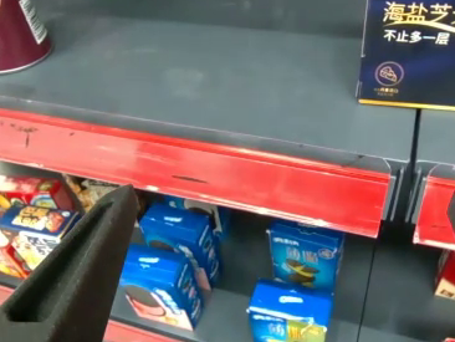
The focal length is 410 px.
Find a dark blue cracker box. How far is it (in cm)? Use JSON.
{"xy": [289, 311], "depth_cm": 48.5}
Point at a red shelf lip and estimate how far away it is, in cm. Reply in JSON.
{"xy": [316, 193], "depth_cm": 26.0}
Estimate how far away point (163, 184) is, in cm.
29.4
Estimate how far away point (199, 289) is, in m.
0.618
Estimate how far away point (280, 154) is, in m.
0.259
